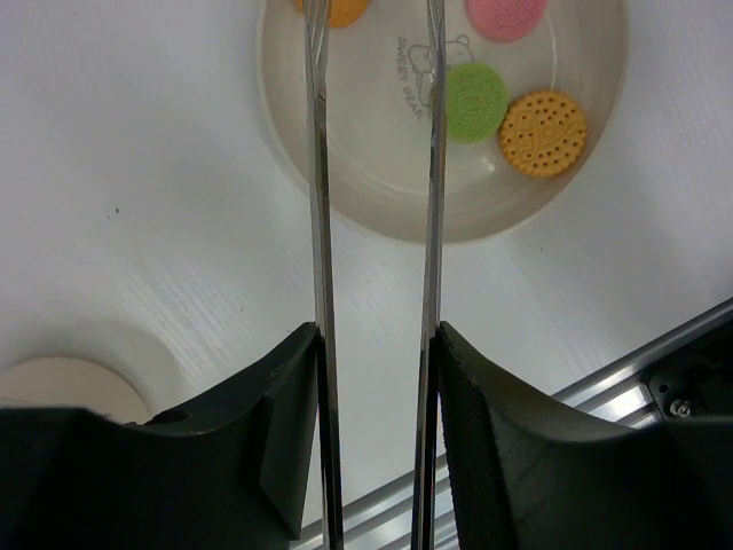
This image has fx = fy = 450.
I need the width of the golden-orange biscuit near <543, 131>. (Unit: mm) 46 millimeters.
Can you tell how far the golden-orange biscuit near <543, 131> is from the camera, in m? 0.250 meters.
